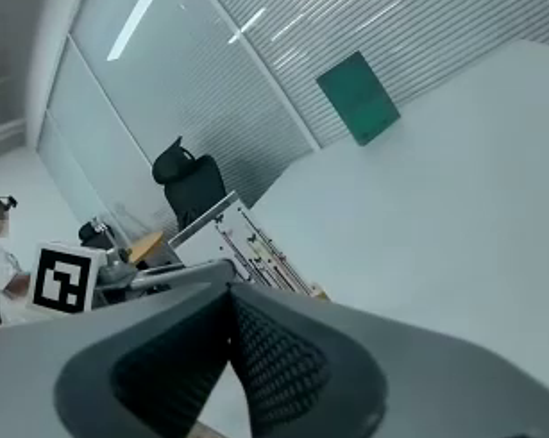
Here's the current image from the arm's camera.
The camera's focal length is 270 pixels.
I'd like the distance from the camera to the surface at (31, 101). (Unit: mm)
2197 millimetres
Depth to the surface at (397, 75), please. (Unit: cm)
86.9 centimetres
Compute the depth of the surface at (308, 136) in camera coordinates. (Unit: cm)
115.1 centimetres
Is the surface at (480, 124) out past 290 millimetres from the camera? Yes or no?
Yes
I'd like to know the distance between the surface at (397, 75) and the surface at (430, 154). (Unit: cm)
53.6 centimetres
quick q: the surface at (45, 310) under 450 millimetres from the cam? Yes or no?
Yes
